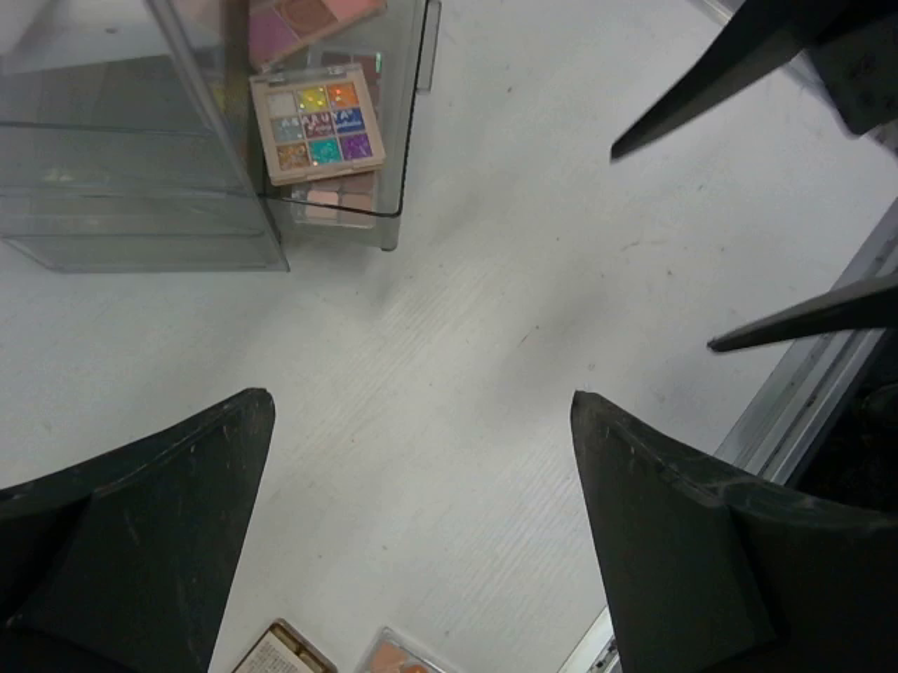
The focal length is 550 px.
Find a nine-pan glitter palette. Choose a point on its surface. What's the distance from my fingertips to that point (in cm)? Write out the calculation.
Where the fingertips would meet: pixel (418, 403), depth ≈ 14.9 cm
Nine-pan glitter palette: pixel (316, 118), depth ≈ 33.8 cm
Forward = object depth − fingertip depth = 33.8 − 14.9 = 18.9 cm
Right of the fingertips ≈ -7.0 cm
Down from the fingertips ≈ -15.4 cm
Straight-line distance = √(forward² + right² + down²) = √(18.9² + (-7.0)² + (-15.4)²) = 25.4 cm
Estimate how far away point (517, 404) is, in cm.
38.6
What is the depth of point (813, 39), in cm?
19.3
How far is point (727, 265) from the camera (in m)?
0.428
